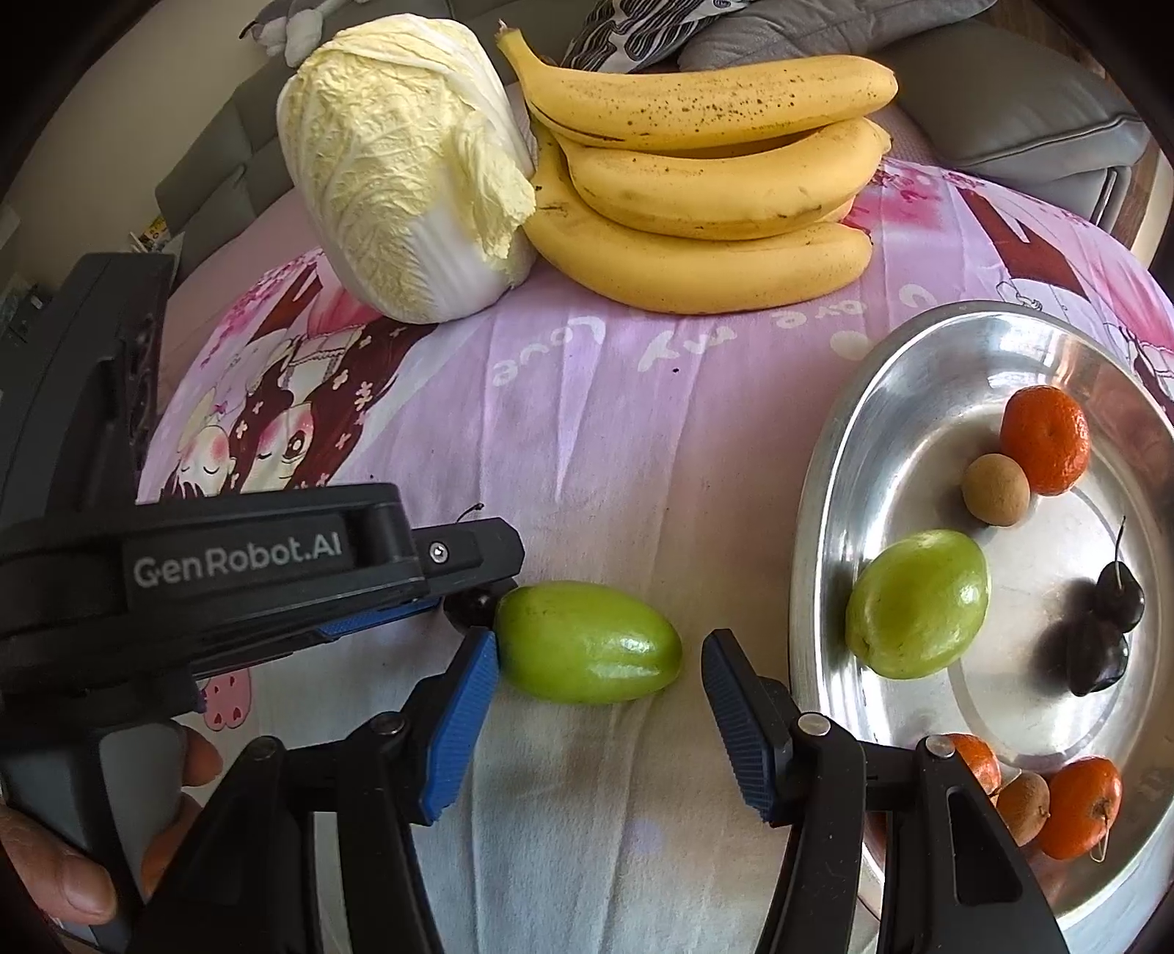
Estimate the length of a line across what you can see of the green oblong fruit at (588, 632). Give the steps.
Actual size ≈ 3.4 cm
Edges: (588, 583), (588, 704)
Size in the image = 704 − 583 = 121 px
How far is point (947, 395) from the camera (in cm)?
12.9
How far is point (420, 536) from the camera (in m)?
0.111
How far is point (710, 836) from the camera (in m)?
0.108
